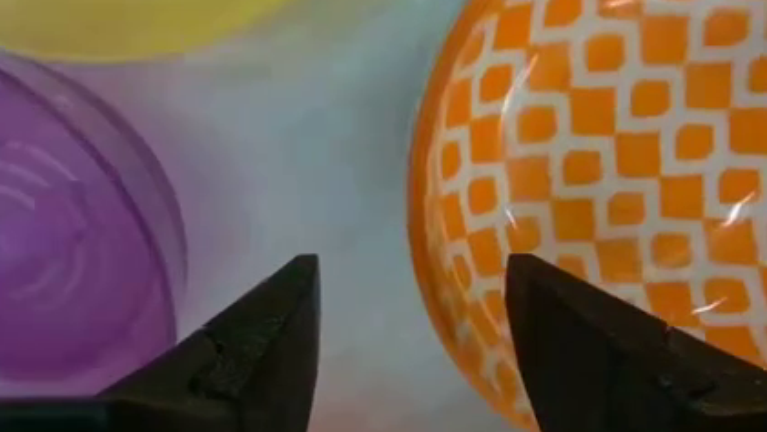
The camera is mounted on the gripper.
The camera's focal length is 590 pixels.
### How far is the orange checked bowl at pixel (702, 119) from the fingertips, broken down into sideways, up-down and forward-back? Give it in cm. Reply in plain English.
Along the gripper's own axes, the orange checked bowl at pixel (702, 119) is offset from the fingertips by 7.3 cm right, 2.0 cm up and 4.4 cm forward.

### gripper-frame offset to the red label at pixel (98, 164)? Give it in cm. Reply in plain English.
This photo doesn't show any red label.

